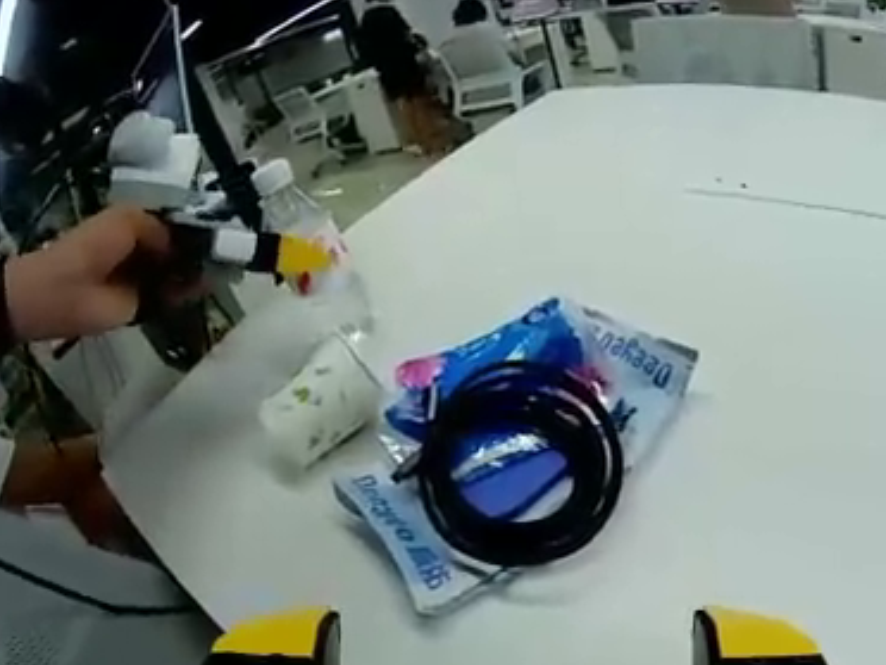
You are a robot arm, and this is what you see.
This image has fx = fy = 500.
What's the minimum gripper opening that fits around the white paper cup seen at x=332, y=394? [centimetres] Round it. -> approx. 5 cm
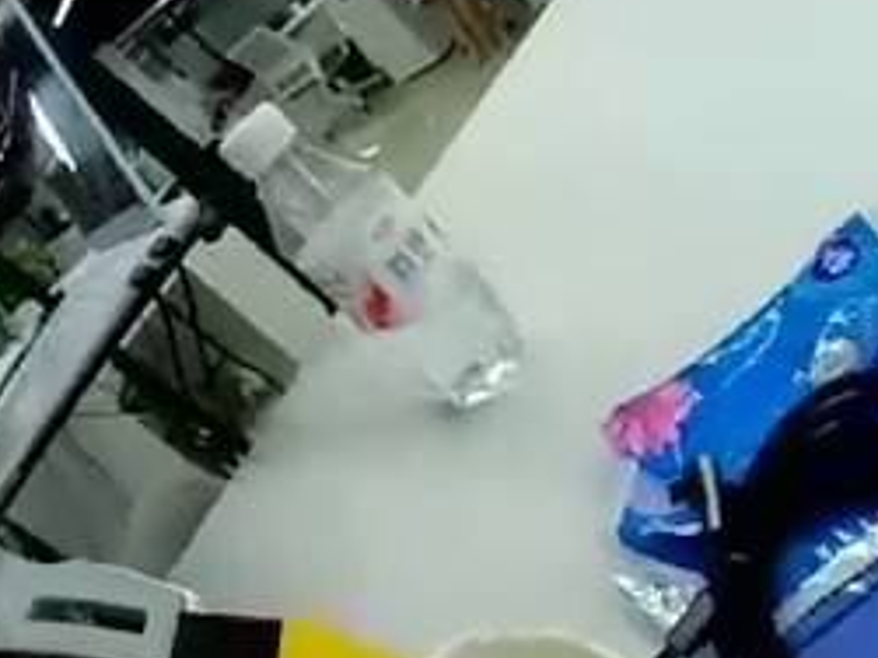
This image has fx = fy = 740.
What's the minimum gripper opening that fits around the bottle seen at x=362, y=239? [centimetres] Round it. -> approx. 6 cm
